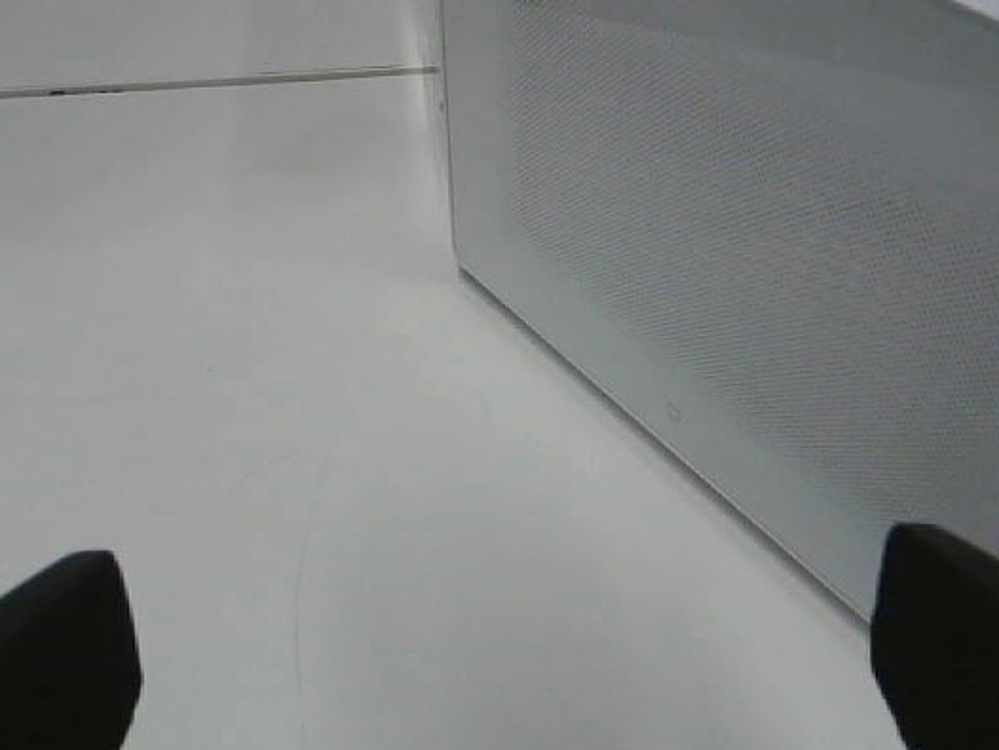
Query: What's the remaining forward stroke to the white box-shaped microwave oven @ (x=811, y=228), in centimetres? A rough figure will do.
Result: Approximately 21 centimetres.
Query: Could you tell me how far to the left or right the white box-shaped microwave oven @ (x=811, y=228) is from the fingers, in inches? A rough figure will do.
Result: Right by 4 inches.
